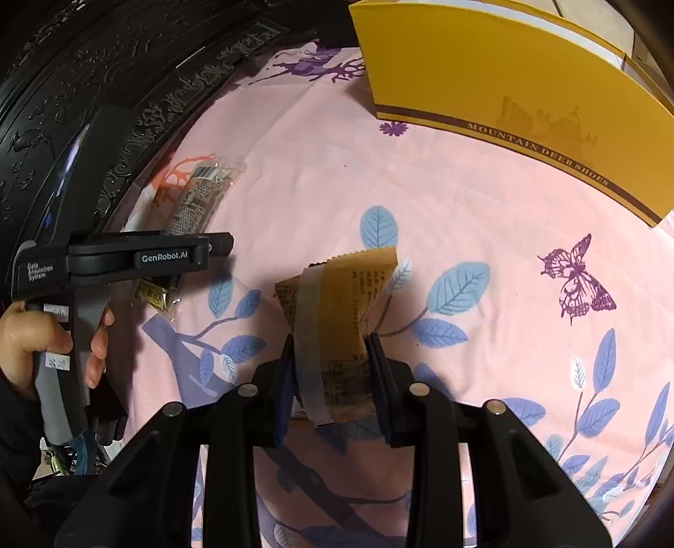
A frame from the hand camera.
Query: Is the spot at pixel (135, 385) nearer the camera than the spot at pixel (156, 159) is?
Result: yep
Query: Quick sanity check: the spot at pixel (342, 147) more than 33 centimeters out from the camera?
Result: nope
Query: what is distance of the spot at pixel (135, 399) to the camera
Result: about 17.1 centimeters
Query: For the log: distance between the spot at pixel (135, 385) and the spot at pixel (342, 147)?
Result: about 29.6 centimeters
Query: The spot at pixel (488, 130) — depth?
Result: about 16.3 centimeters
